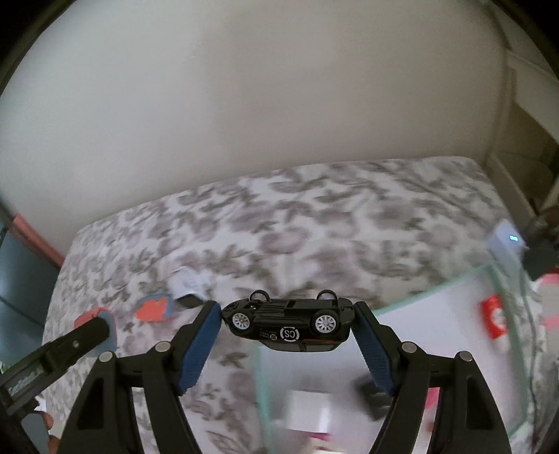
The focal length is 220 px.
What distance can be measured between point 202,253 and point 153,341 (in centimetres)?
15.9

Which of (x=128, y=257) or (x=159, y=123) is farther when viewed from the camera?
(x=128, y=257)

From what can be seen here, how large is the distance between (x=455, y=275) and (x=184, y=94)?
0.502 m

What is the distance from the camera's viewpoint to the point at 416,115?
0.939 feet

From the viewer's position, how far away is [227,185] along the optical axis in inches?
15.27

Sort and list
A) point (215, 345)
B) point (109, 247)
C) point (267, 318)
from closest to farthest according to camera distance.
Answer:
point (267, 318), point (215, 345), point (109, 247)

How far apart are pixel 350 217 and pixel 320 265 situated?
0.276 feet

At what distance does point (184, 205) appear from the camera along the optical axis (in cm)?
39.4

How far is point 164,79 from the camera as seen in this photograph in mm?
252

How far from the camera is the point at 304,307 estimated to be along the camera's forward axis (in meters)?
0.096

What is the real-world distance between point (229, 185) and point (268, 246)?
17.0 cm

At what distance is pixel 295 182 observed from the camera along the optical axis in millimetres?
346

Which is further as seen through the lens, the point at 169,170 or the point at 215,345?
the point at 169,170

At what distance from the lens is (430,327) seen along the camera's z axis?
0.591ft

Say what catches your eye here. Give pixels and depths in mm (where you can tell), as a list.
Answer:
- clear bin (437,314)
- black toy car (290,321): 93 mm

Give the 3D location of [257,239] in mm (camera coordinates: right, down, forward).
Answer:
(-36, -9, 301)

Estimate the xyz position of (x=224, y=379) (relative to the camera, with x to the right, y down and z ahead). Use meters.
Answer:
(-0.069, 0.154, 0.208)

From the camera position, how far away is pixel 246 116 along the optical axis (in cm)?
32.9
